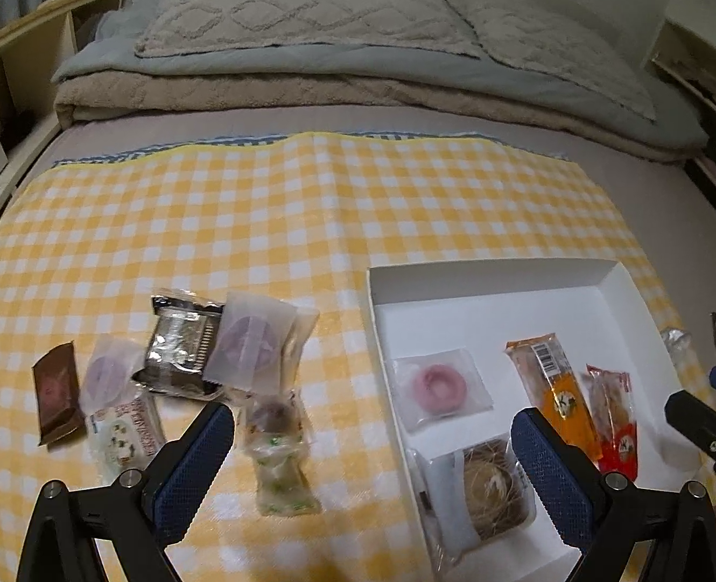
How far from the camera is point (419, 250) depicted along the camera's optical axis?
33.5 centimetres

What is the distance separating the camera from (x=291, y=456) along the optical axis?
21.7 centimetres

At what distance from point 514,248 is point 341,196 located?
0.199 m

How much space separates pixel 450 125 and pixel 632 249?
0.347m

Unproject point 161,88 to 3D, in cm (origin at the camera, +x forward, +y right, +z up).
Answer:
(41.2, -32.2, 33.3)

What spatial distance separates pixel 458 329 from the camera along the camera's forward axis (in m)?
0.290

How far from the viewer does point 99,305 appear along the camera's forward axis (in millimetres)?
280

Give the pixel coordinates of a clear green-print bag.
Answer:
[280, 458]

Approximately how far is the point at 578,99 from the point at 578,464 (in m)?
0.698

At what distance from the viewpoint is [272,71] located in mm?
450

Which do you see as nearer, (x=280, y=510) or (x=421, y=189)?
(x=280, y=510)

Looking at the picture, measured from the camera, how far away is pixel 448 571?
0.174 metres

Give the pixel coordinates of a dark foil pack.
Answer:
(183, 351)

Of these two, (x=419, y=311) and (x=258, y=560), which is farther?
(x=419, y=311)

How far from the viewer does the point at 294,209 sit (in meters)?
0.364

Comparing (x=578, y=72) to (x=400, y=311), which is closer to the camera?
(x=400, y=311)

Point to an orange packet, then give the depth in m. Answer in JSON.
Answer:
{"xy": [560, 394], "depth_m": 0.239}

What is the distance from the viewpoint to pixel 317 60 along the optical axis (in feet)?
1.491

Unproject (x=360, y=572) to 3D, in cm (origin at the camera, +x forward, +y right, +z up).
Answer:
(17.8, 0.0, -19.7)

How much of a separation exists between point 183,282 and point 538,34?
779 mm

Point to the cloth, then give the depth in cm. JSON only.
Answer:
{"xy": [317, 205], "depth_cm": 36.4}

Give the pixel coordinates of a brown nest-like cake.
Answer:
(490, 491)

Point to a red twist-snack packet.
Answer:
(613, 426)
